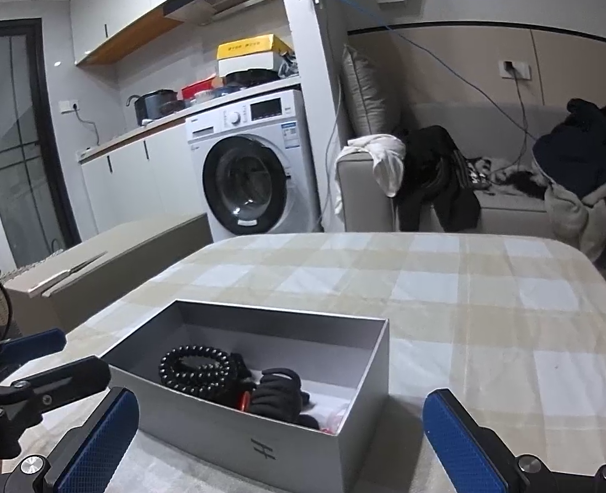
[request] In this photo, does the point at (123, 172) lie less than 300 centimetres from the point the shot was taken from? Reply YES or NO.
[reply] YES.
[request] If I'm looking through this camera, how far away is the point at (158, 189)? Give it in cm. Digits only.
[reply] 187
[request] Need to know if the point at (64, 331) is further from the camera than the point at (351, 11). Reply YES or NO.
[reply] NO.
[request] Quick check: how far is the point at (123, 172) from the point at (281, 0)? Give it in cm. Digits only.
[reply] 147
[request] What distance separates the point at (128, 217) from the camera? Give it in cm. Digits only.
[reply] 207
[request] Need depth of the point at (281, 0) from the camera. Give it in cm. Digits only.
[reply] 168
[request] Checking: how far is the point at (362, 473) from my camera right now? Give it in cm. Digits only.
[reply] 16
